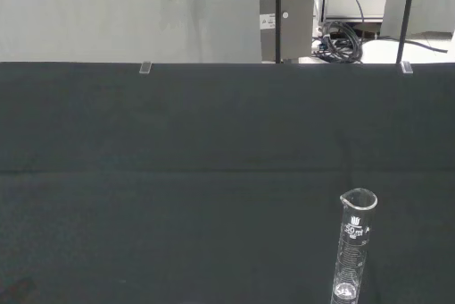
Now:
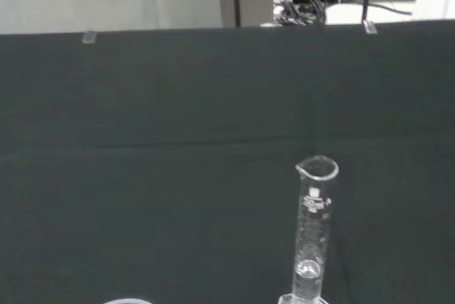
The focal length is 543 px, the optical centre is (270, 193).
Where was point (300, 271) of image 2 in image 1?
[337, 292]
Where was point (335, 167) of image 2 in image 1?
[375, 199]
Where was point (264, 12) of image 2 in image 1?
[303, 48]
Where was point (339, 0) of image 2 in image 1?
[376, 36]
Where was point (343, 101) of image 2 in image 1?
[379, 137]
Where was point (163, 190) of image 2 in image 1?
[211, 212]
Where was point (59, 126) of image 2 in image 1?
[118, 151]
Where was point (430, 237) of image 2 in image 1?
out of view
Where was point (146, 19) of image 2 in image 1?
[191, 50]
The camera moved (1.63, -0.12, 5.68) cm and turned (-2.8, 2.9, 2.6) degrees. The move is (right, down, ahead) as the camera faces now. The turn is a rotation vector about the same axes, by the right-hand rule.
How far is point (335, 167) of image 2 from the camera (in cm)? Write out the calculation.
Match in image 1: (375, 199)
Lens distortion: small
With the camera's turn undone = (375, 199) rotated by (2.8, -2.9, -2.6) degrees = (346, 168)
Parallax in x = 346 - 335 = 11 px
Pixels from centre = 346 - 270 = 76 px
Depth = (focal length * move right - pixels from centre * move ahead) / parallax = (543 * 1.63 - 76 * 5.68) / 11 = (885.09 - 431.68) / 11 = 453.41 / 11 = 41.2 cm
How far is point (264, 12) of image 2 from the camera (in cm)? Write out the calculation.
Match in image 1: (303, 48)
Lens distortion: small
With the camera's turn undone = (303, 48) rotated by (2.8, -2.9, -2.6) degrees = (268, 19)
Parallax in y = 19 - 12 = 7 px, too small to triangulate
Depth by eye ≈ 235.2 cm
